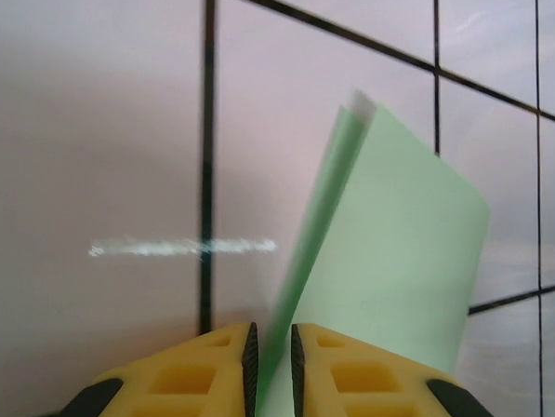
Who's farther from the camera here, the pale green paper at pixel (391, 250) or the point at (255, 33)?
Comparing the point at (255, 33) and the pale green paper at pixel (391, 250), the more distant object is the pale green paper at pixel (391, 250).

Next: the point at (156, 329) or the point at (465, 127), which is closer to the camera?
Between the point at (465, 127) and the point at (156, 329), the nearer to the camera turns out to be the point at (156, 329).

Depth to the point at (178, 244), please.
The point at (178, 244) appears at a camera distance of 86 millimeters.

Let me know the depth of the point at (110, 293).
The point at (110, 293) is at a depth of 77 millimeters.

